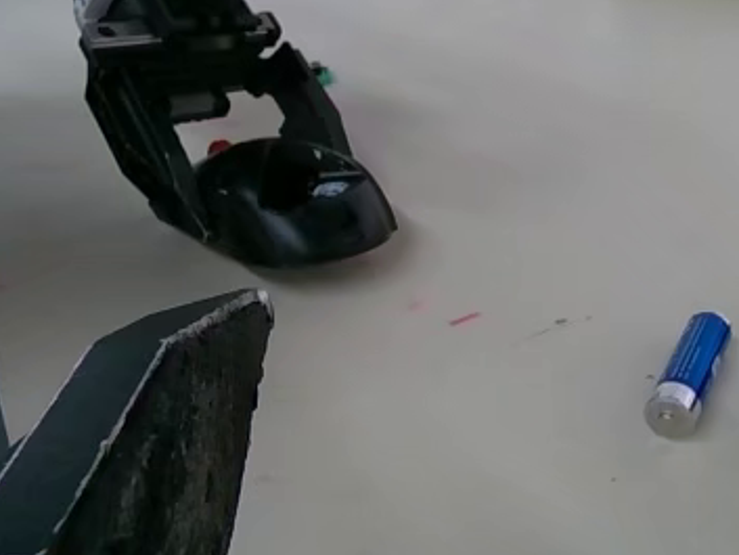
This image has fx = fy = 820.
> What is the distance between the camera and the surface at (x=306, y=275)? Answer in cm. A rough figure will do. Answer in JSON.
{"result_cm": 30}
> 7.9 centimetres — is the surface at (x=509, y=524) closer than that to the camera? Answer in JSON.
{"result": false}
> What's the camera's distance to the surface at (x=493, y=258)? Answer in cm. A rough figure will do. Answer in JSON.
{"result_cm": 30}
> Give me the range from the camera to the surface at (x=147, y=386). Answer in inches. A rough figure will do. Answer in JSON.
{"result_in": 3}
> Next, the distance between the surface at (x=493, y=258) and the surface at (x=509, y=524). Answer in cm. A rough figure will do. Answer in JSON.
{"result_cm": 13}
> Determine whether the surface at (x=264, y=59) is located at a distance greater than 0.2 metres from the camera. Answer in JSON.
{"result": true}
